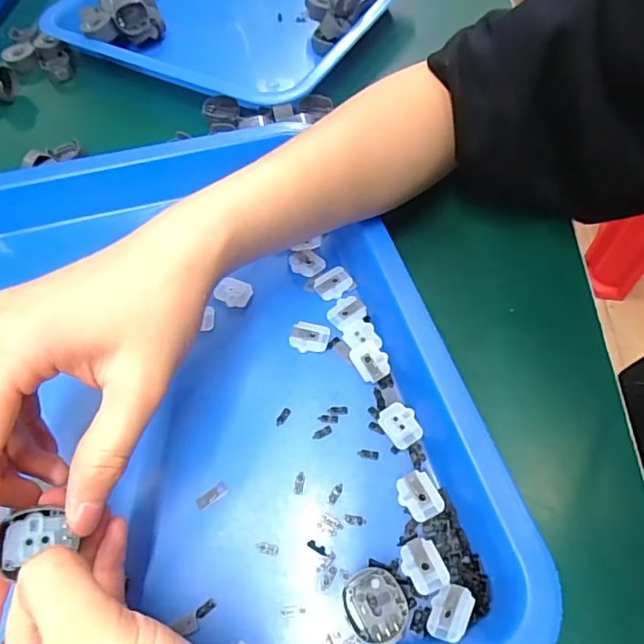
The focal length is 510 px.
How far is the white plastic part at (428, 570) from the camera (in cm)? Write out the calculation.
Edge pixels: (408, 541), (437, 591)
Physical size ≈ 2.5 cm
Size in the image = sqrt((437 - 408)^2 + (591 - 541)^2) = 58 px
Distance = focal length * physical size / size in the image = 510 * 2.5 / 58 = 22.0 cm
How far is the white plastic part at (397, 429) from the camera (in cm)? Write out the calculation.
Edge pixels: (388, 406), (414, 443)
Physical size ≈ 2.3 cm
Size in the image = sqrt((414 - 388)^2 + (443 - 406)^2) = 45 px
Distance = focal length * physical size / size in the image = 510 * 2.3 / 45 = 26.1 cm
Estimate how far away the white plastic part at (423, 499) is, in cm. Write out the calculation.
Edge pixels: (406, 475), (432, 518)
Physical size ≈ 2.4 cm
Size in the image = sqrt((432 - 406)^2 + (518 - 475)^2) = 50 px
Distance = focal length * physical size / size in the image = 510 * 2.4 / 50 = 24.5 cm
